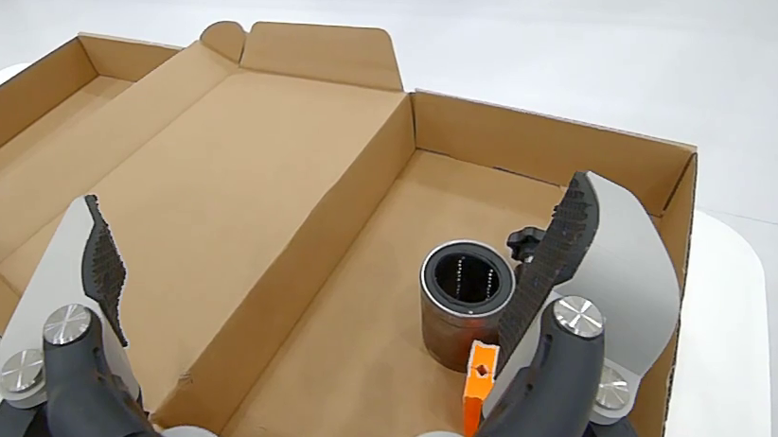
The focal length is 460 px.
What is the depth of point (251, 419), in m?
0.292
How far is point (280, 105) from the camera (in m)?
0.430
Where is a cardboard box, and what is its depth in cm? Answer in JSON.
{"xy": [271, 181], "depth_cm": 35.4}
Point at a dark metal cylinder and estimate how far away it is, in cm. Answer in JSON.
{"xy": [465, 278], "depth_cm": 27.4}
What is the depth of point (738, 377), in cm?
26.3
